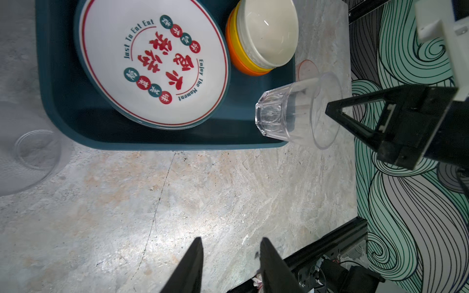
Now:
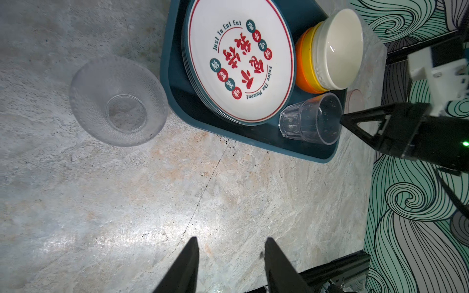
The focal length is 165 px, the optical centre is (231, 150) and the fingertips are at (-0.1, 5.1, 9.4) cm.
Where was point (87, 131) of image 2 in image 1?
out of view
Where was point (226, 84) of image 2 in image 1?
[150, 92]
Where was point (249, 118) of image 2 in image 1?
[186, 120]
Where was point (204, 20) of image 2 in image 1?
[103, 30]
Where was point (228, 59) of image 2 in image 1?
[146, 65]
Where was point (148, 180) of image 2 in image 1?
[88, 210]
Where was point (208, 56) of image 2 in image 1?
[120, 67]
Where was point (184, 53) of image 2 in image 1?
[85, 72]
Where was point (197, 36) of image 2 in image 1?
[99, 50]
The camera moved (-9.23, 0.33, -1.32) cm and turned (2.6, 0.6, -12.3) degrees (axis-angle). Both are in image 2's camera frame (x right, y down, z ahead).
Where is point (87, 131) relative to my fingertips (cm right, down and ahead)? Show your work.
Same point in image 1: out of view, so can't triangulate
Depth by eye ≈ 13.4 cm
Right of the camera = (x - centre x) · depth / focal length = (87 - 231) · 13.4 / 165 = -11.7 cm
Down from the camera = (y - centre y) · depth / focal length = (131 - 150) · 13.4 / 165 = -1.5 cm
From the fingertips = (right, down, depth) - fingertips = (-11.7, -1.5, 13.4) - (-0.1, 5.1, 9.4) = (-11.6, -6.6, 4.0) cm
Between the fingers? no
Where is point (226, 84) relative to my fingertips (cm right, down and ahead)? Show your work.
Same point in image 1: (150, 92)
Lens distortion: small
Corrected for the turn = (150, 92) rotated by (-2.6, -0.6, 12.3) degrees = (163, 84)
Shift in x = 163 - 226 = -63 px
Pixels from centre = 163 - 231 = -68 px
Depth = (focal length · move right - pixels from centre · move ahead) / shift = (165 · (-9.23) - (-68) · (-1.32)) / (-63) = (-1522.95 - 89.76) / (-63) = -1612.71 / (-63) = 25.6 cm
Right of the camera ≈ -0.7 cm
Down from the camera ≈ -9.6 cm
From the fingertips = (right, down, depth) - fingertips = (-0.7, -9.6, 25.6) - (-0.1, 5.1, 9.4) = (-0.6, -14.7, 16.2) cm
Between the fingers? no
